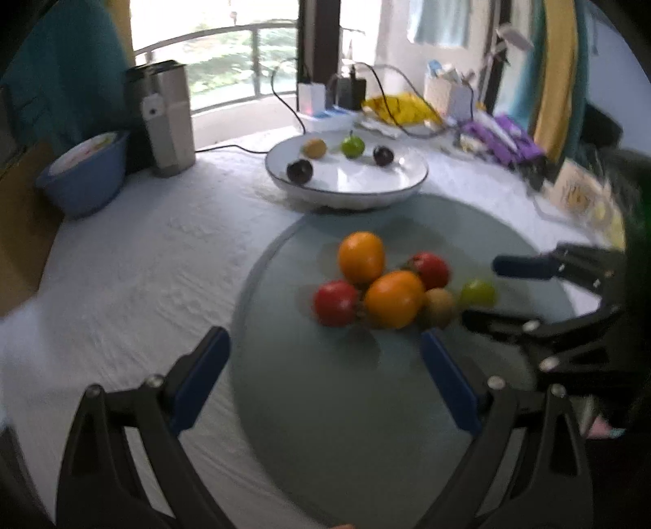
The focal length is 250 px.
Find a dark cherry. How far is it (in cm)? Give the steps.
Position in the image: (299, 171)
Edge pixels: (286, 172), (313, 172)
Size in pixels = 313 - 286 = 27 px
Physical size ~ 2.7 cm
Depth = focal length * physical size / size in pixels = 250 * 2.7 / 27 = 25.0 cm
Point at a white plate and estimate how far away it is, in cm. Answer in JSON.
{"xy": [342, 182], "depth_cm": 25.6}
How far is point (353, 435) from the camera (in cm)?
10.7
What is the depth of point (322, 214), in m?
0.23
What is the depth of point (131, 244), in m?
0.19
